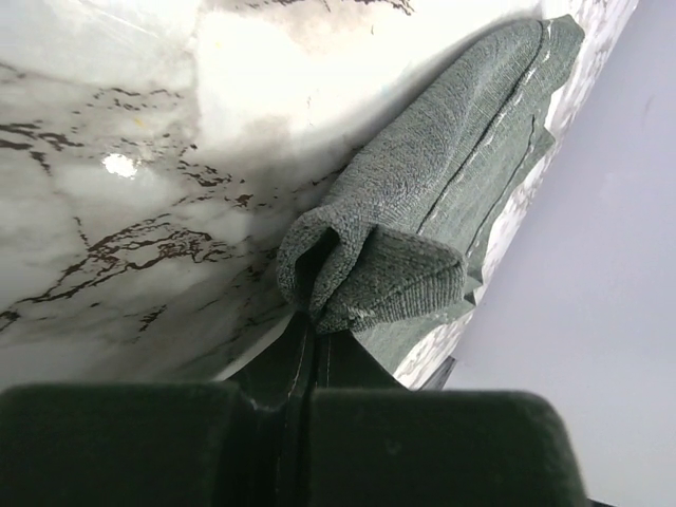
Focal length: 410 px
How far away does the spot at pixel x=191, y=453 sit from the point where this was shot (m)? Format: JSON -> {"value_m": 0.031}
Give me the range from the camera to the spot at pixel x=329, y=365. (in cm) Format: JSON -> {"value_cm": 8.7}
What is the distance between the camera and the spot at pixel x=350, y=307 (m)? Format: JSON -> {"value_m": 0.118}
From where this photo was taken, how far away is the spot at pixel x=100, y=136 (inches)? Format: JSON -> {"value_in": 2.7}
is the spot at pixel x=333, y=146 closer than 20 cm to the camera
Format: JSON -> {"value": true}
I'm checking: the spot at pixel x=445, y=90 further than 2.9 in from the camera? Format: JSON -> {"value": true}
